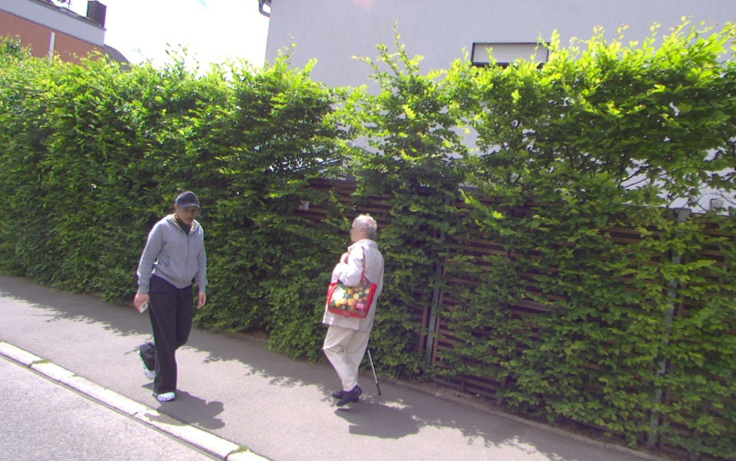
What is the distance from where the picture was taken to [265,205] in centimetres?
661

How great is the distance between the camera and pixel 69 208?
833cm

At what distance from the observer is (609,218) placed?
13.1 feet

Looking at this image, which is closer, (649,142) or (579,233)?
(649,142)

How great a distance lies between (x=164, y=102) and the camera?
23.9 ft

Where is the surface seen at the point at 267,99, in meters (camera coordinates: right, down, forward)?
(-1.13, -1.44, 6.31)

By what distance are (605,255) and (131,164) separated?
5.96 meters

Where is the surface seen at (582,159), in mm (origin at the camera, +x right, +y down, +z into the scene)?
(1961, -620, 4710)

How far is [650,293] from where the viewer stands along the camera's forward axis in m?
3.91

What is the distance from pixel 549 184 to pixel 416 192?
1.36 meters

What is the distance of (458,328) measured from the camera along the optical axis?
495 cm

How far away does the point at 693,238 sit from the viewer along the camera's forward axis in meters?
3.74

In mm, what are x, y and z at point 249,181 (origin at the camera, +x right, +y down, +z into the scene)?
(-1301, -522, 6120)

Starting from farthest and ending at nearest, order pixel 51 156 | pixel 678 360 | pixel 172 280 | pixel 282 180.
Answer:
pixel 51 156
pixel 282 180
pixel 172 280
pixel 678 360

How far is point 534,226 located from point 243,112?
3622 millimetres

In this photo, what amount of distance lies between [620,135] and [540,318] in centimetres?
159

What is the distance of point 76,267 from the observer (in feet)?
27.2

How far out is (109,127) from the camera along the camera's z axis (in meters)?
7.56

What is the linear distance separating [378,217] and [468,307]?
1383 millimetres

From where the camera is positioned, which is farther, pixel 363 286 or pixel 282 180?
pixel 282 180

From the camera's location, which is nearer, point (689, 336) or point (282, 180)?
point (689, 336)

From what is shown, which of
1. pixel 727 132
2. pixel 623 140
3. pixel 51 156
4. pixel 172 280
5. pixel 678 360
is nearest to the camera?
pixel 727 132

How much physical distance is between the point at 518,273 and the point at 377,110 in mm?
2073
